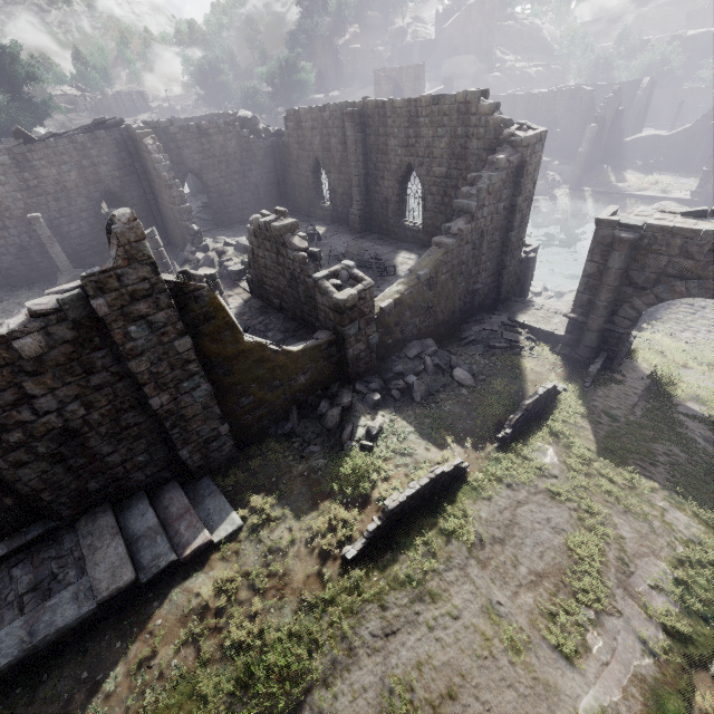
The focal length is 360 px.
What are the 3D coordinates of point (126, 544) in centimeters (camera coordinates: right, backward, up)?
(-520, -806, -425)

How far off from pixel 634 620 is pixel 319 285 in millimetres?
10611

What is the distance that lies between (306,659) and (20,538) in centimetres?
696

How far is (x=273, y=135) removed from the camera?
86.2 ft

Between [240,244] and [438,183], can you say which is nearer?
[438,183]

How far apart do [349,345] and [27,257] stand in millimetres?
21445

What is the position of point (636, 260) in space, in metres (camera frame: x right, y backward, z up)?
(9.38, -11.98, 3.24)

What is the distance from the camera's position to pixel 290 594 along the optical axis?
760 centimetres

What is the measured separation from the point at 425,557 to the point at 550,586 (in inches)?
100

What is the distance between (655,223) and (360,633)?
13996mm

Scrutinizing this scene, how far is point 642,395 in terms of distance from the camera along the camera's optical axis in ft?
41.5

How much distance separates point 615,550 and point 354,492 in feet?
19.7

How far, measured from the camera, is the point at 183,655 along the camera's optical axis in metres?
6.81

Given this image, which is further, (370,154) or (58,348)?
(370,154)

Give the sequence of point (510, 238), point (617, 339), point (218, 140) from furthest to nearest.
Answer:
1. point (218, 140)
2. point (510, 238)
3. point (617, 339)

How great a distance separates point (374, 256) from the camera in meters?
18.3

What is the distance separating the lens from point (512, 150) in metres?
14.2

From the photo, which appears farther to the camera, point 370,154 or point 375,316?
point 370,154

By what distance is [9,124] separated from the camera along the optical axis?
29.2 m

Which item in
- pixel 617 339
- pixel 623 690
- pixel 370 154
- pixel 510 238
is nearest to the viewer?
pixel 623 690

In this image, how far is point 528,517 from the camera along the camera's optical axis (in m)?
8.56

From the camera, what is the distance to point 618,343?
44.9 ft

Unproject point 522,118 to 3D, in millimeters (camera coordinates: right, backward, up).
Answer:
(22231, -47906, 31962)
